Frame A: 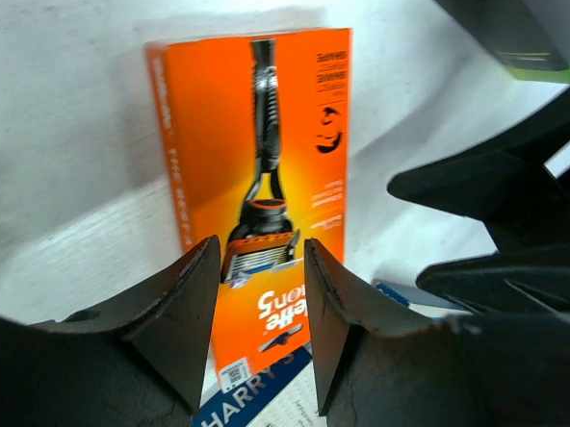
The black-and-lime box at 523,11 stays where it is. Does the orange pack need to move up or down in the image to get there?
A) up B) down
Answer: A
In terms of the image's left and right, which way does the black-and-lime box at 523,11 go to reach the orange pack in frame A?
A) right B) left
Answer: B
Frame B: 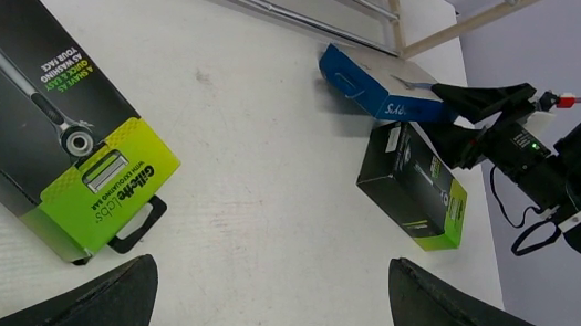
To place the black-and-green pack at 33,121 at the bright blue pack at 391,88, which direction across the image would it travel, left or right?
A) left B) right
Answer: B
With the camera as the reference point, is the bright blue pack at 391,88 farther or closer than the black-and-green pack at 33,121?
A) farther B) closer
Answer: A
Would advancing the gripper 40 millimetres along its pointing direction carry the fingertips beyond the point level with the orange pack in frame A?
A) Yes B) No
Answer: B
